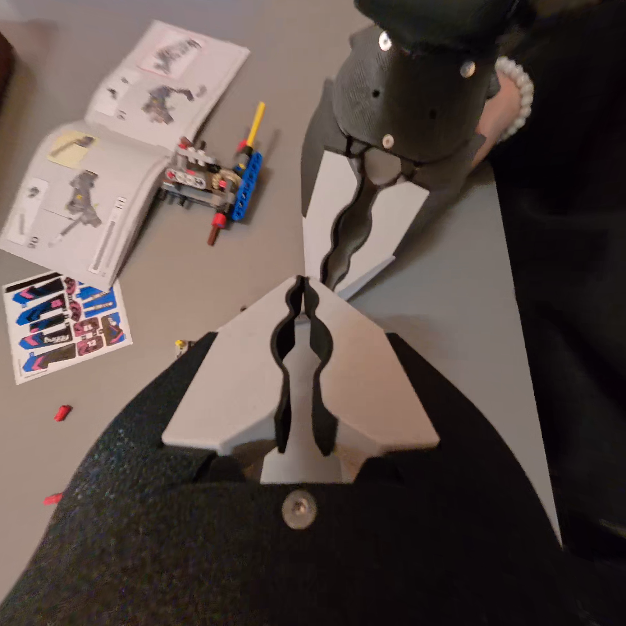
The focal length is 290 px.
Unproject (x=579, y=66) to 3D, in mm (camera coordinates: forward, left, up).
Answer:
(220, -196, 182)

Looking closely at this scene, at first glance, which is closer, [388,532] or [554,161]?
[388,532]

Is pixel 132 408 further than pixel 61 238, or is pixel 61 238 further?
pixel 61 238

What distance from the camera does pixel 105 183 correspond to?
222 millimetres

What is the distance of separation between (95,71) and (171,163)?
0.15 metres

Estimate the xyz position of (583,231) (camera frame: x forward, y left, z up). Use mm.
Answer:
(193, -173, 52)

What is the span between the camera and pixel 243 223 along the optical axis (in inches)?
9.35

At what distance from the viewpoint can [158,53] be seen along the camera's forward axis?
0.897 ft

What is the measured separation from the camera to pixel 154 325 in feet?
0.70

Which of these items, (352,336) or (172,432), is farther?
(352,336)

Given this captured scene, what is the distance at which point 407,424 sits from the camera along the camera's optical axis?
70mm

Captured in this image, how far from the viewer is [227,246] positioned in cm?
23.2

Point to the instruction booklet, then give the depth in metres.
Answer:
[114,159], 0.227 metres

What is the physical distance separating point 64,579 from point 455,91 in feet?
0.66

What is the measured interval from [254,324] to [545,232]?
230 millimetres

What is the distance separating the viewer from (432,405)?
0.244 feet

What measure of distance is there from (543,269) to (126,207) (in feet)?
1.03

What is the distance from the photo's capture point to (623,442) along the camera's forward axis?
19.1 cm
